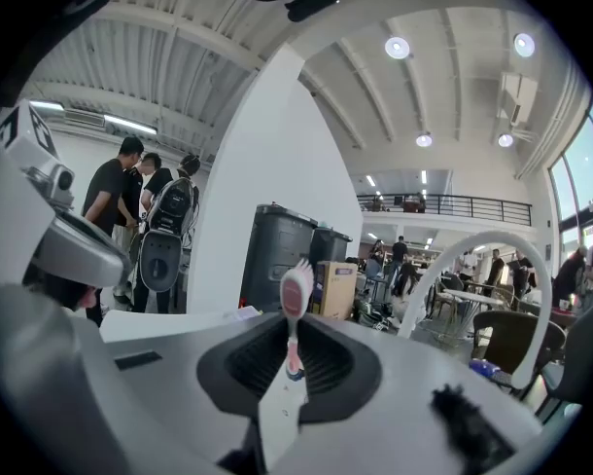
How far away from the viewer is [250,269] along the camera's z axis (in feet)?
3.483

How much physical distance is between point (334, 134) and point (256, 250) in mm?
6323

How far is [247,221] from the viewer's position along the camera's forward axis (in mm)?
695

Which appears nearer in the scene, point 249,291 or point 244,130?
point 244,130

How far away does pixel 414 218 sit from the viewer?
4.583 m

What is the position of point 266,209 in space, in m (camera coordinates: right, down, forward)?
(-0.220, -0.206, 1.067)

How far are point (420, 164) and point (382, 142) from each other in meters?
2.051

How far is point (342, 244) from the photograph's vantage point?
5.867 feet

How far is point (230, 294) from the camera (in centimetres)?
67.2

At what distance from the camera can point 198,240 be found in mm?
549

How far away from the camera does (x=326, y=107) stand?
4383mm

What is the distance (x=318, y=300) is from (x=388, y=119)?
22.416ft

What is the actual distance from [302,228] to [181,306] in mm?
1684

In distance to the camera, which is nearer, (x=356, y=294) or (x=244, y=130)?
(x=244, y=130)

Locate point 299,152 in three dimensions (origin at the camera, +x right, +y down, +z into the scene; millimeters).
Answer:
(47, -1139, 1801)

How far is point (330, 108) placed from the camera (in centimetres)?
442.0

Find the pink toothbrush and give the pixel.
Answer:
[296, 295]

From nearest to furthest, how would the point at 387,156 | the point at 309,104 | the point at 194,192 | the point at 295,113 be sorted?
1. the point at 194,192
2. the point at 295,113
3. the point at 309,104
4. the point at 387,156
